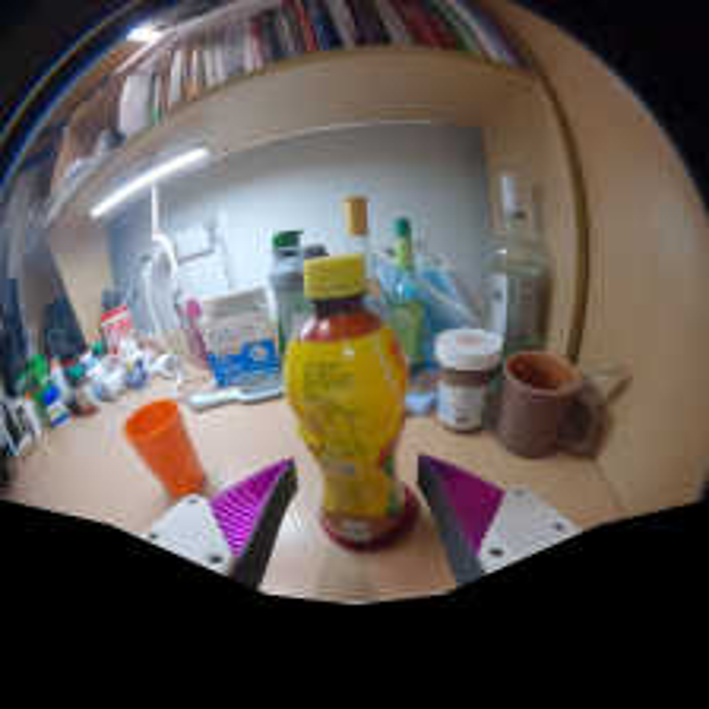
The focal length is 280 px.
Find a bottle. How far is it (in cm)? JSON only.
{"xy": [346, 378], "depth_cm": 12.4}
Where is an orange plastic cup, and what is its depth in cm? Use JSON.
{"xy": [178, 460], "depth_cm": 22.7}
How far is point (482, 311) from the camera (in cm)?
38.6
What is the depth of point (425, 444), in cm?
30.5
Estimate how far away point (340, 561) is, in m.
0.178
